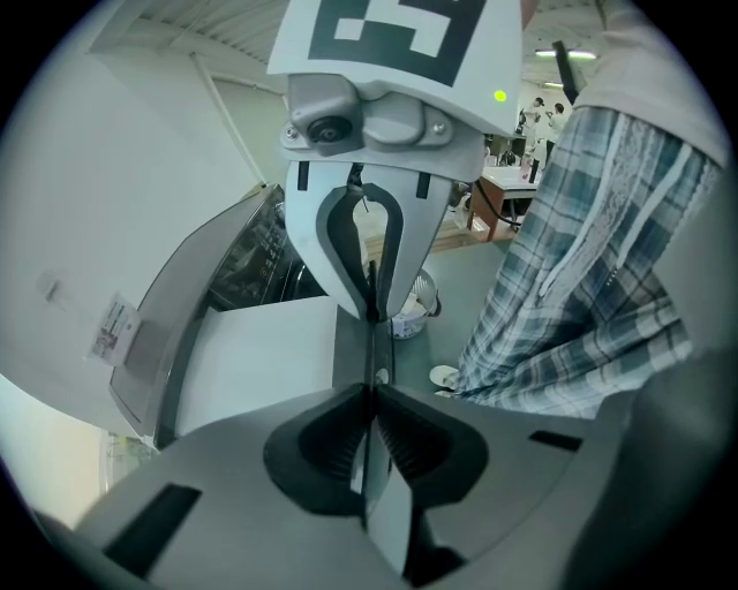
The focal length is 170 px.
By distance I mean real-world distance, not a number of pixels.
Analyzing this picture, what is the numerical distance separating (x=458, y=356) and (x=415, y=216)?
38.12 inches

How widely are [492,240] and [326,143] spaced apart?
1.66 metres

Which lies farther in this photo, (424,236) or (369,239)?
(369,239)

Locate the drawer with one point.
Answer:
(260,370)

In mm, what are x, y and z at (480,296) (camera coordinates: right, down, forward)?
(738, -16, 1012)

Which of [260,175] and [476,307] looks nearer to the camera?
[476,307]

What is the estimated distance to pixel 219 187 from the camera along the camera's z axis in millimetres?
1038

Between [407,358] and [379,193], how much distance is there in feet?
3.06

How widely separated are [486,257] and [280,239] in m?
1.38

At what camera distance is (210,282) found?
19.5cm

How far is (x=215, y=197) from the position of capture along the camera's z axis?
99.8cm

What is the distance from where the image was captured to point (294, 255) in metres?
0.41

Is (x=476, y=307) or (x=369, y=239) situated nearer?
(x=476, y=307)

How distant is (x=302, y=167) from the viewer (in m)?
0.08

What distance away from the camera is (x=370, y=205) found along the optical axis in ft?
8.43

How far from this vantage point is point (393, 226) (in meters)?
0.10

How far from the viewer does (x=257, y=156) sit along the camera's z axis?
1794mm

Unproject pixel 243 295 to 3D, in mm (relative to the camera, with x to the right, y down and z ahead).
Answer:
(-198, -6, 249)
